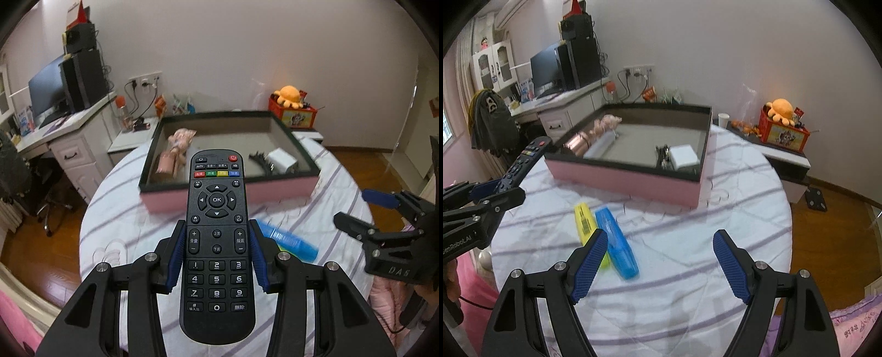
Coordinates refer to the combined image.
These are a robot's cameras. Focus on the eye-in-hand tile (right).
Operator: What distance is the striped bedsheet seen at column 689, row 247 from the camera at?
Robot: Around 7.3in.
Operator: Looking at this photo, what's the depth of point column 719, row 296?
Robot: Around 5.5in.
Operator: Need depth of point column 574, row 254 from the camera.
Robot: Around 3.2in.
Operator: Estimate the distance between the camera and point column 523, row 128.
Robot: Around 40.0in.
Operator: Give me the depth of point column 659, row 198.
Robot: Around 9.2in.
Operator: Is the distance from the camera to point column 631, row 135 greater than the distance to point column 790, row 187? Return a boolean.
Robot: False
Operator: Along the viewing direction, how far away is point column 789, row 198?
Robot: Around 36.7in.
